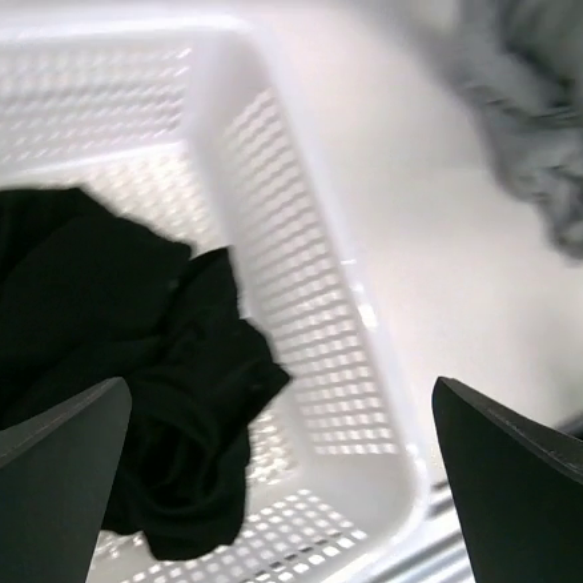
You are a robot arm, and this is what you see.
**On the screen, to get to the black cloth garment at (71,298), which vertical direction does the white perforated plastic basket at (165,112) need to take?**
down

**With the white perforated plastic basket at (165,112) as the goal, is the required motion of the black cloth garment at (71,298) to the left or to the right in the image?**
right

